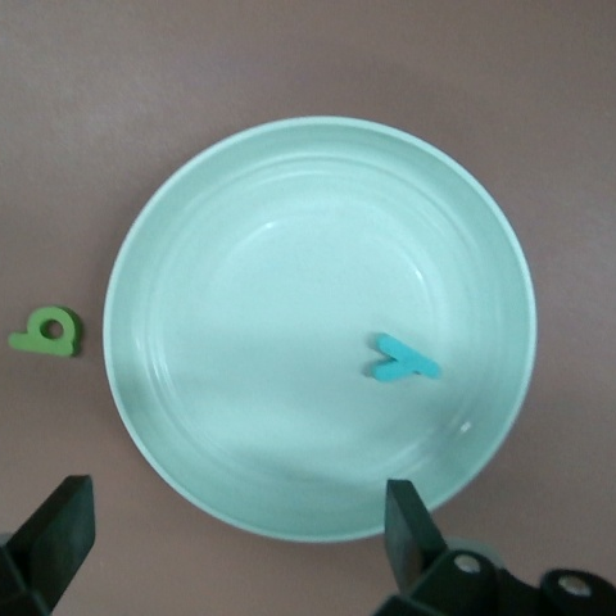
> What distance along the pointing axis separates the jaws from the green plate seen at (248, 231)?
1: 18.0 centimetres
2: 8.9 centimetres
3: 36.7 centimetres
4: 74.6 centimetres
2
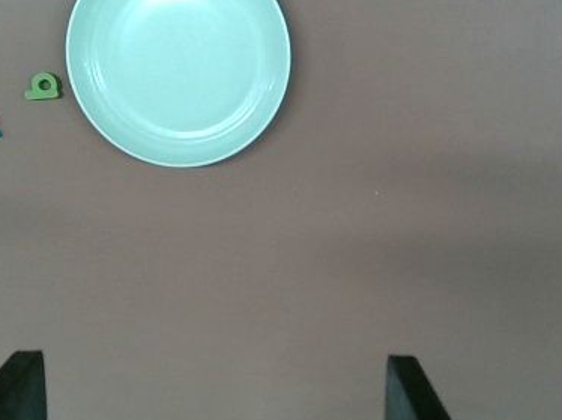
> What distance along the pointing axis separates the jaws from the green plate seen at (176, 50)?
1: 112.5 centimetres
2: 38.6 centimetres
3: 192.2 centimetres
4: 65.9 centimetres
2
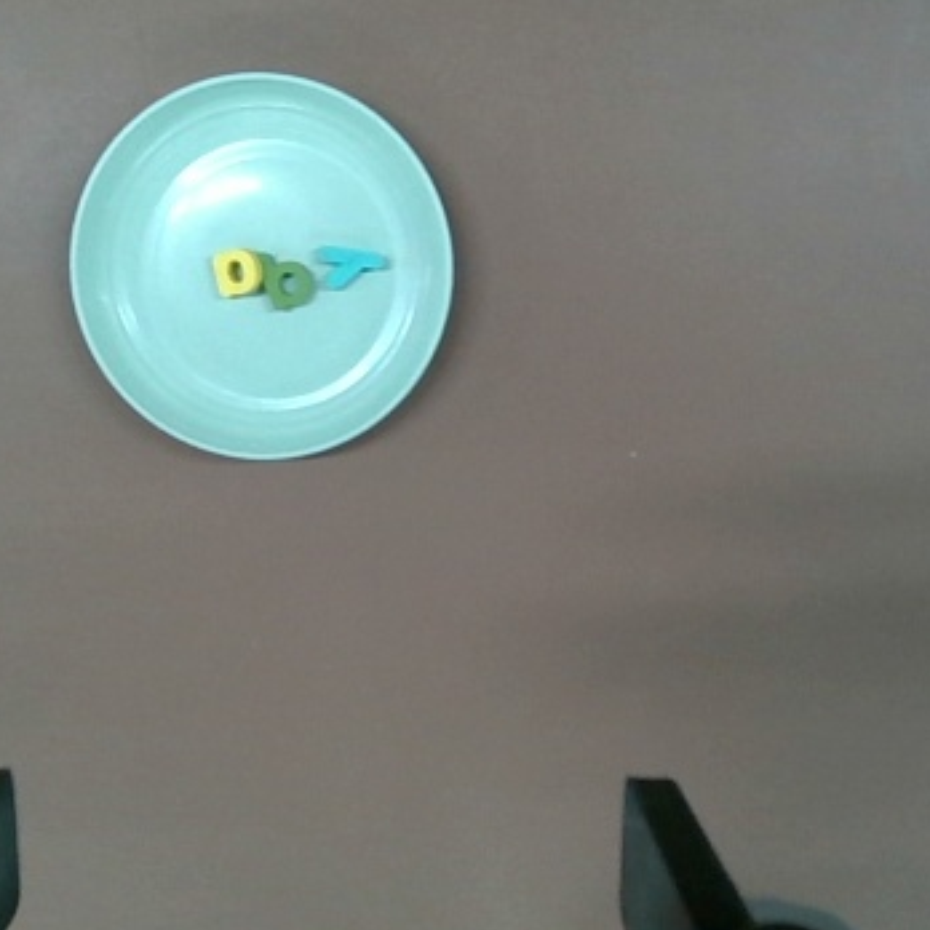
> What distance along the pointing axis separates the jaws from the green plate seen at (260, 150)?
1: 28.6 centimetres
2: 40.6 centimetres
2
